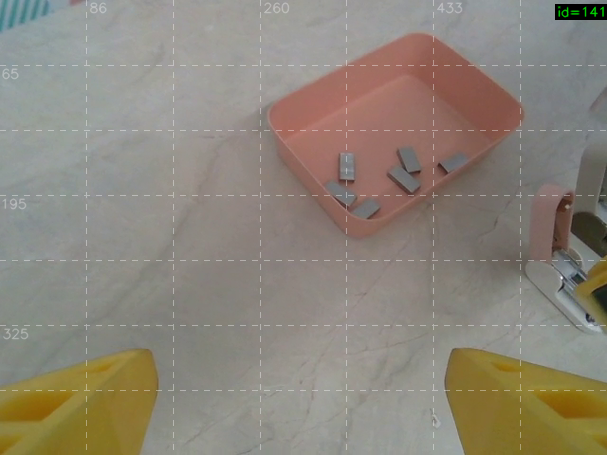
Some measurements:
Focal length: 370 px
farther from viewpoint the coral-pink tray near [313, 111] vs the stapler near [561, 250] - the coral-pink tray
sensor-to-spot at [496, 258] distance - 28.7 centimetres
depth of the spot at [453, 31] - 40.4 centimetres
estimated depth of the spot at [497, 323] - 26.4 centimetres
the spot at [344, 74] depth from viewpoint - 32.1 centimetres
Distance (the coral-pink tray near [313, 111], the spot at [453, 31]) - 20.7 centimetres
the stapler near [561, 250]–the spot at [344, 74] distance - 21.8 centimetres
